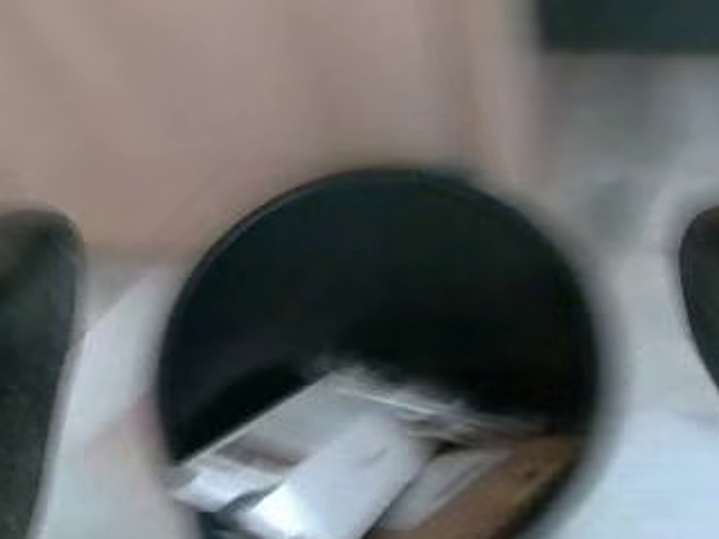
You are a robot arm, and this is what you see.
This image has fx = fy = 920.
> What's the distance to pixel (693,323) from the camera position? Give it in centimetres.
10.8cm.
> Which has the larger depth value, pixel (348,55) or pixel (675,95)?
Pixel (675,95).
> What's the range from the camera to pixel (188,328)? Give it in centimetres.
63.9cm.
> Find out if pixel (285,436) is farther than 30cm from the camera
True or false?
True.
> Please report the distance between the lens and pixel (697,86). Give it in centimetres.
92.5cm.
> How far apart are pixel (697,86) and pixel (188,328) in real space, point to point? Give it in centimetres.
57.7cm.
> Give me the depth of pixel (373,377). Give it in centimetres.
70.7cm.
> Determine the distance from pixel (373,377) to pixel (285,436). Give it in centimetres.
12.1cm.
